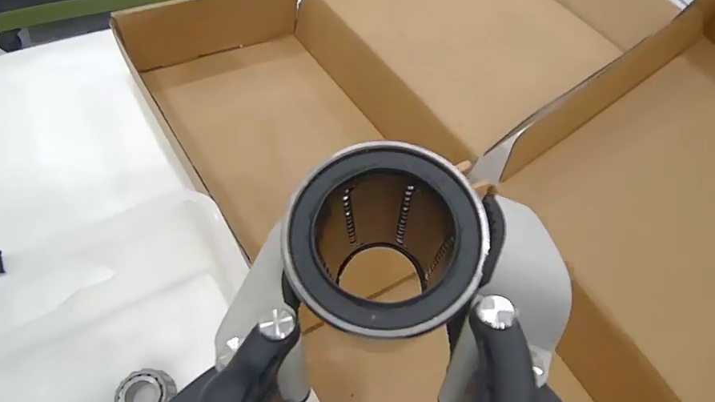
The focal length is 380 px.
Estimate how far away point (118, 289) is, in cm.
27.9
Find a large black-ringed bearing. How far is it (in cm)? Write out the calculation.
Location: (376, 163)
Edge pixels: (282, 239), (489, 239)
Size in pixels = 489 - 282 = 207 px
Physical size ≈ 5.1 cm
Distance = focal length · physical size / size in pixels = 380 · 5.1 / 207 = 9.4 cm
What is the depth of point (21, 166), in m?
0.338
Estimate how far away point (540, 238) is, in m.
0.097
